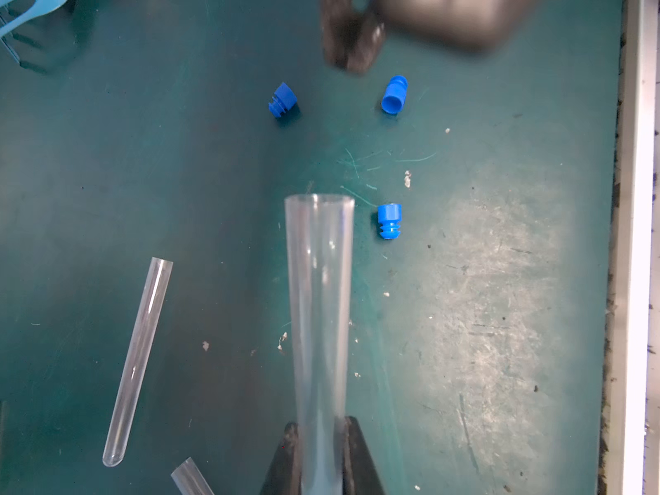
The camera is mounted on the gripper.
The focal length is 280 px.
Where along the depth axis is pixel (142, 109), counting from the camera, in mm? Roughly is fine. About 244 millimeters.
Does the camera see pixel (583, 328) at a greater distance than pixel (313, 17)? Return a boolean. False
Quick one: pixel (412, 337) or pixel (168, 117), which is farther out from the camera? Pixel (168, 117).
I'd like the distance from the camera to pixel (500, 212). In mm, please. Roughly is fine. About 191 millimeters.
Tell me the distance from the viewpoint to pixel (69, 220). In mm, please. Roughly is fine. About 234 millimeters.
Pixel (412, 337) and pixel (313, 17): distance, in mm? Roughly is fine. About 245 millimeters.
